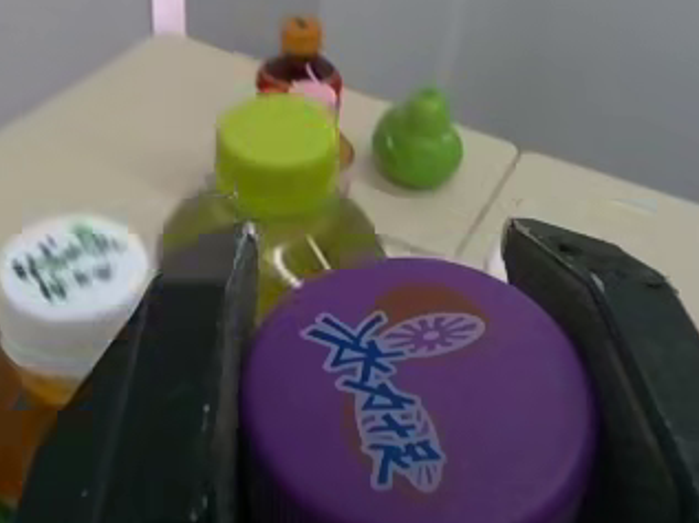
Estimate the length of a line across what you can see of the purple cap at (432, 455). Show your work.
Real size ≈ 2.7 cm
Edges: (250, 455), (592, 455)
Size in the image = 592 − 250 = 342 px
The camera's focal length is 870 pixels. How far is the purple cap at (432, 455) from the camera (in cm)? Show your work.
Distance = focal length × real size / size in the image = 870 × 2.7 / 342 = 6.9 cm
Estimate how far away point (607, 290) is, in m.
0.076
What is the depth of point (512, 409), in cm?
7.0
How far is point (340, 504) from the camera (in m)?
0.064
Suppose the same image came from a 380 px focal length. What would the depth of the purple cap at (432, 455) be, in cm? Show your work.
Distance = focal length × real size / size in the image = 380 × 2.7 / 342 = 3.0 cm
